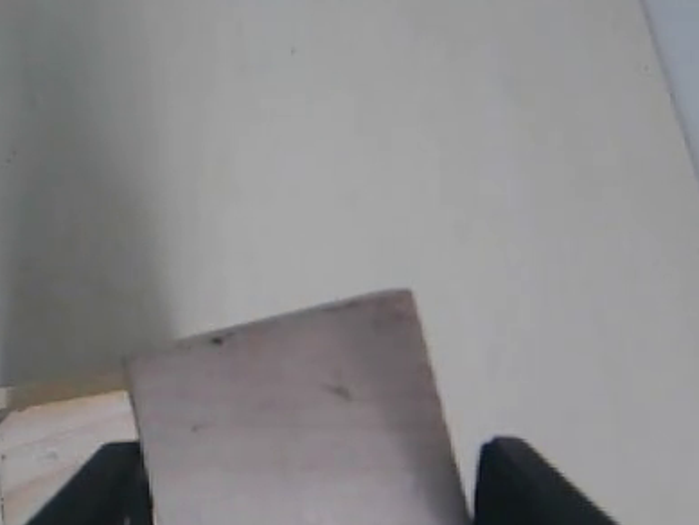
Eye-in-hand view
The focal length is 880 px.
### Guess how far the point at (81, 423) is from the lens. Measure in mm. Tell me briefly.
202 mm or so.

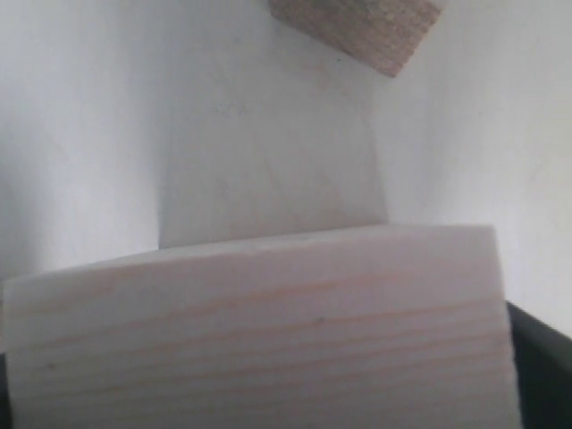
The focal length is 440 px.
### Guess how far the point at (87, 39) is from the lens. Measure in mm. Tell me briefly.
158 mm or so.

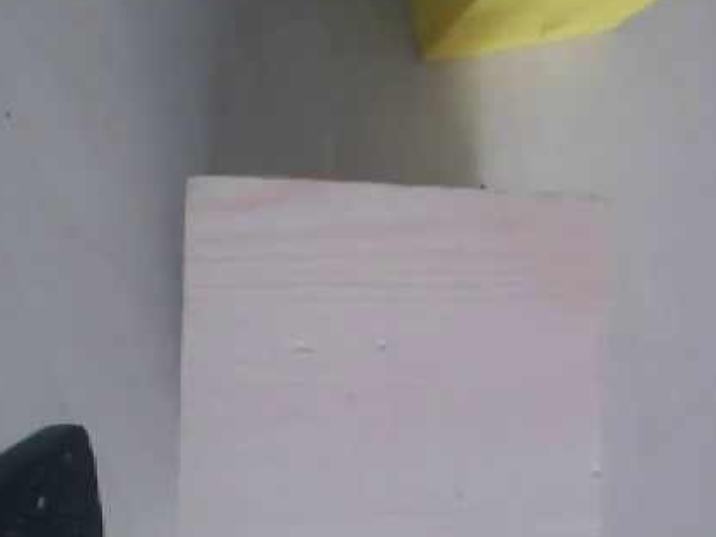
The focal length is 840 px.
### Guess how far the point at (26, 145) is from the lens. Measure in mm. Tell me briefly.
229 mm or so.

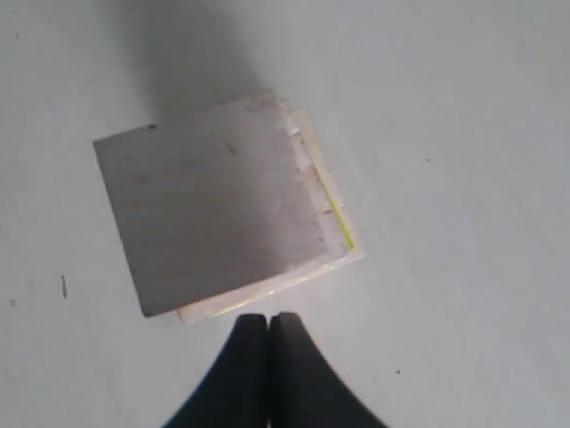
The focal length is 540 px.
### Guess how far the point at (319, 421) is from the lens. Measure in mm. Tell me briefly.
76 mm or so.

